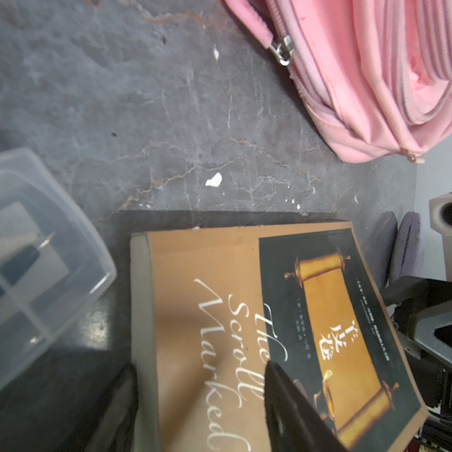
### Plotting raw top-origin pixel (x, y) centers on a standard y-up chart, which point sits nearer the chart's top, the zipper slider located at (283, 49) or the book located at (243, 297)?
The book

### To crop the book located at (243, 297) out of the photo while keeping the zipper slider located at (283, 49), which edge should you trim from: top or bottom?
Bottom

